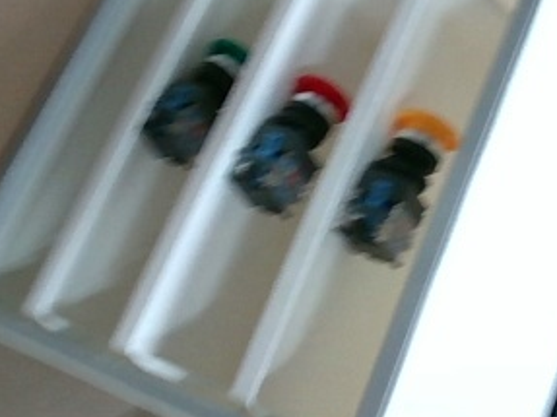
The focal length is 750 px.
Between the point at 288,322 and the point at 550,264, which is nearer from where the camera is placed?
the point at 288,322

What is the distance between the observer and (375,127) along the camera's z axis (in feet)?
1.292

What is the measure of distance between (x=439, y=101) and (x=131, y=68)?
7.75 inches

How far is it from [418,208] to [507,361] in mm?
122

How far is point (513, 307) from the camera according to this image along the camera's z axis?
0.426m

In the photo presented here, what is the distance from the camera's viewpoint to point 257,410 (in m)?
0.354

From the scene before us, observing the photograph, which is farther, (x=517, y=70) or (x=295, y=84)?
(x=295, y=84)

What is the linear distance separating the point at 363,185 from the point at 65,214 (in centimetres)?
19.5

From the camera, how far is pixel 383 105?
394 millimetres

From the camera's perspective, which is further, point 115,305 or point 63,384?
point 63,384

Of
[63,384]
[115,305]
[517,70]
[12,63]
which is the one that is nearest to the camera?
[517,70]

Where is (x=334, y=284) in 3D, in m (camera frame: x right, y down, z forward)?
(0.030, 0.039, 0.390)

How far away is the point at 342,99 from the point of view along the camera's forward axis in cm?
41.8

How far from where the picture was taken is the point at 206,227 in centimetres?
39.8

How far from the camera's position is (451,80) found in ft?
1.345

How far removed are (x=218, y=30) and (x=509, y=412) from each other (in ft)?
0.994

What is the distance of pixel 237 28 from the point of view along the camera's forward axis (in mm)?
474

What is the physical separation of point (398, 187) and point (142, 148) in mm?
153

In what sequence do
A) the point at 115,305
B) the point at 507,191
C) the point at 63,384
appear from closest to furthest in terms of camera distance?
1. the point at 507,191
2. the point at 115,305
3. the point at 63,384

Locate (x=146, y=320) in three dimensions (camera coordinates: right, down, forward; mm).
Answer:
(-65, 56, 377)

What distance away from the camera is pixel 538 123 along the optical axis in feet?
1.264

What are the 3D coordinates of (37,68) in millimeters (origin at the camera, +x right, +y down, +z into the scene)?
(-149, -87, 482)

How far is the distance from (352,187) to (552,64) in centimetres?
12.2
